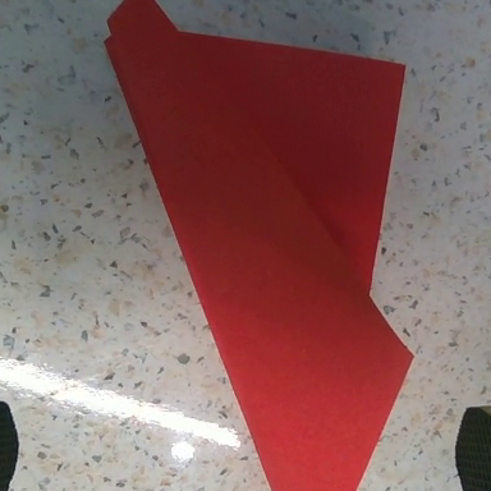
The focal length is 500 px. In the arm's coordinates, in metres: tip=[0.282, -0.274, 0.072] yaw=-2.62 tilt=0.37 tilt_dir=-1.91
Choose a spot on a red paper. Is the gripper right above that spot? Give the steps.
Red paper: pixel (267, 137)
Going straight down, the gripper lands at: (178, 312)
Gap right in the image ≈ 0.026 m
Gap up in the image ≈ 0.052 m
Image right, in the arm's axes = (cos(yaw), sin(yaw)) = (cos(-2.62), sin(-2.62)) = (-0.867, -0.498)
Image up, in the arm's axes = (-sin(yaw), cos(yaw)) = (0.498, -0.867)
Move = gap right × image right + gap up × image up = 0.026 × (-0.867, -0.498) + 0.052 × (0.498, -0.867) = (0.003, -0.058) m
Goal = tip + move = (0.282, -0.274) + (0.003, -0.058) = (0.285, -0.332) m
Distance to move = √(0.003² + (-0.058)²) = 0.058 m
Lined up (within 0.02 m)? 0.058 ≥ 0.02, so no
